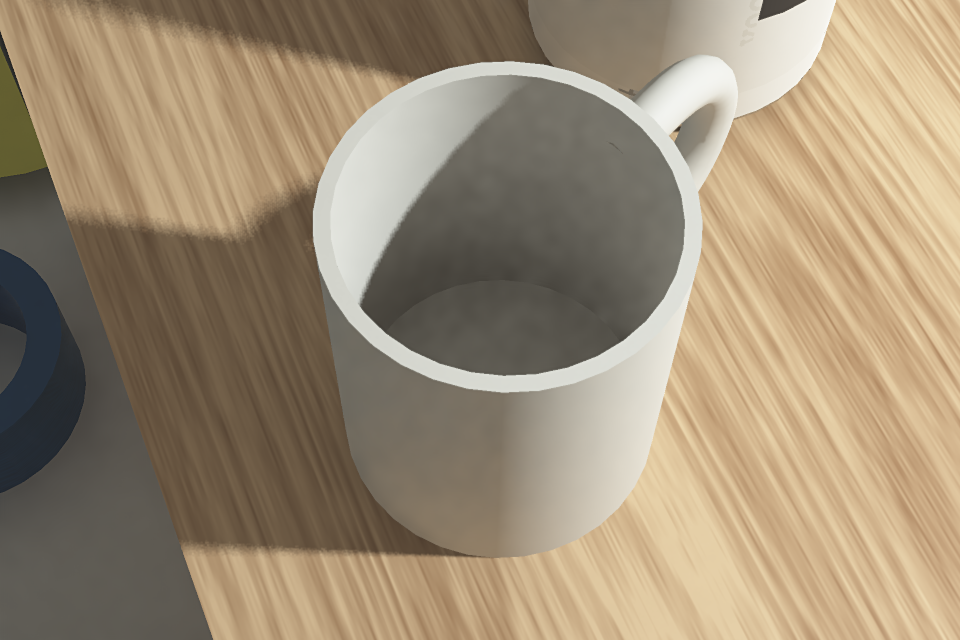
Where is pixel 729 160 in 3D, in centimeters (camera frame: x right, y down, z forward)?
(5.9, -3.8, 36.3)

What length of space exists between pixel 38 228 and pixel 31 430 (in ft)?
0.421

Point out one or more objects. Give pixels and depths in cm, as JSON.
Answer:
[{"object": "mug", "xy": [513, 280], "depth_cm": 34.2}]

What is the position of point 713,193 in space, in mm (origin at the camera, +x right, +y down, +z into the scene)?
(55, -30, 358)

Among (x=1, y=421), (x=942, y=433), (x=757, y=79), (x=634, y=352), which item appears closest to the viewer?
(x=634, y=352)

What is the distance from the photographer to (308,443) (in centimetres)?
32.7

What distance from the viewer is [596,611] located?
0.310 meters

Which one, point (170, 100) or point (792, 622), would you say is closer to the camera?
point (792, 622)

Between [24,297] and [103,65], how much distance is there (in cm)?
31.5

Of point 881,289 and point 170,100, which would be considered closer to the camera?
point 881,289

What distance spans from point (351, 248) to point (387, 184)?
0.014 meters

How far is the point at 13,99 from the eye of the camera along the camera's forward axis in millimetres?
772

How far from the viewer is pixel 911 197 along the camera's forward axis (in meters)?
0.358

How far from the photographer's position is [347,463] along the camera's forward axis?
1.067 feet

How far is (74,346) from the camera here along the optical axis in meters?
0.687

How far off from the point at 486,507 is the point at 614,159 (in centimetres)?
7.0

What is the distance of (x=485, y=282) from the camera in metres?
0.342

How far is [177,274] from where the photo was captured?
34.7 centimetres
